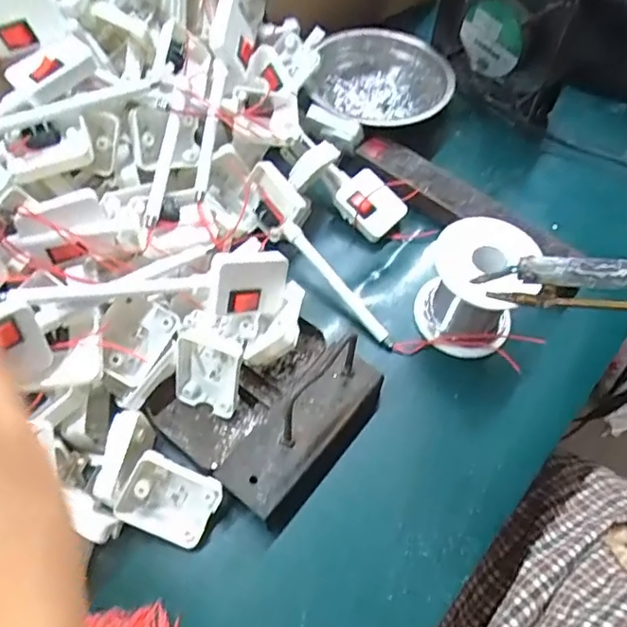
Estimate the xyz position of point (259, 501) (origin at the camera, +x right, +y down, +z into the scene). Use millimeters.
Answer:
(-29, 100, 294)

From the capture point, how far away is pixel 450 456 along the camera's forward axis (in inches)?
13.27

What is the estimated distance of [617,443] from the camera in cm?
112.2

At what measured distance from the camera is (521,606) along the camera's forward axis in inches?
13.96

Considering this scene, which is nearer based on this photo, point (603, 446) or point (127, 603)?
point (127, 603)

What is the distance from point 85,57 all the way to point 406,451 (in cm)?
30.3

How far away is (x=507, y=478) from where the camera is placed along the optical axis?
1.070 feet

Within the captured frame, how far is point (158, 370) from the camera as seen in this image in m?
0.32

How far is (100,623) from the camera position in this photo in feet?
0.89

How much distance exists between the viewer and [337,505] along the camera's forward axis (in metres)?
0.32

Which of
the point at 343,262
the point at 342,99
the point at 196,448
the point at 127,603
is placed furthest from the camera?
the point at 342,99

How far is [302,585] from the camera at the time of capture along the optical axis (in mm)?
296

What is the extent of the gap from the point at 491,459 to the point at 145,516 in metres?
0.20

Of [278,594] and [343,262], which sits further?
[343,262]

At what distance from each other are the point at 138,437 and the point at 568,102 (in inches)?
18.05

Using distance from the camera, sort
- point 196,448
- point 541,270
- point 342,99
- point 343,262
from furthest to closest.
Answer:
1. point 342,99
2. point 343,262
3. point 196,448
4. point 541,270

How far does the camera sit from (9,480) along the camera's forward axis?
16.9 cm

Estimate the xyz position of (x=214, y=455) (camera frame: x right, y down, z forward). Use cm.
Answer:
(-5.7, 8.2, 32.0)

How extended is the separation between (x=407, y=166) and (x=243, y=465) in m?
0.26

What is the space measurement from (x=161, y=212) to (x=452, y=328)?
0.654ft

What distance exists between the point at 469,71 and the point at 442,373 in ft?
0.95

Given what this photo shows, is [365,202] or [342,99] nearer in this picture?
[365,202]

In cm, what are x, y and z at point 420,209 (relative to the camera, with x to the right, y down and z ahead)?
(8.3, -8.0, 42.5)
